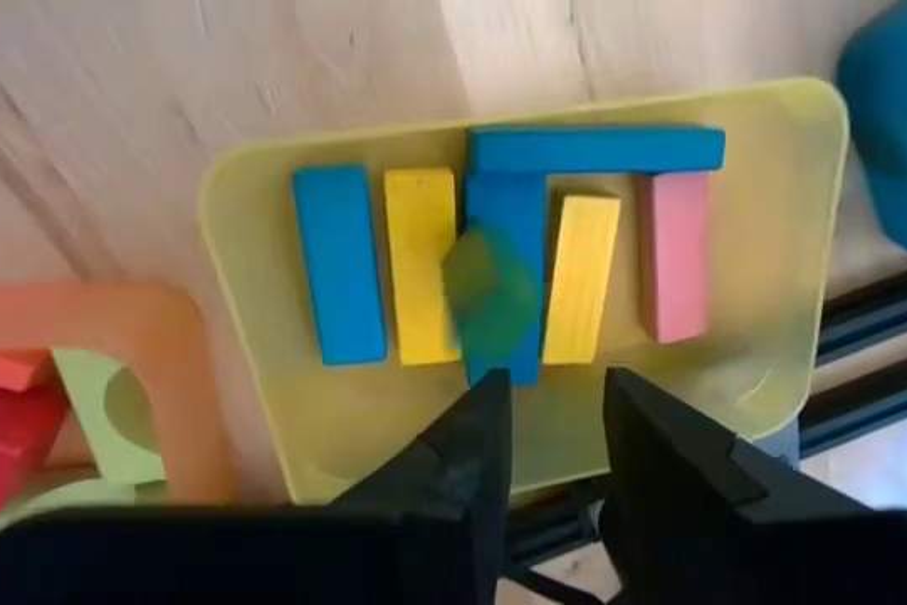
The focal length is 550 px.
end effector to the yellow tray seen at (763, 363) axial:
9.8 cm
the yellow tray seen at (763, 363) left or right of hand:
right
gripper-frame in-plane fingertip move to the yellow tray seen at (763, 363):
9.1 cm right, then 4.4 cm down
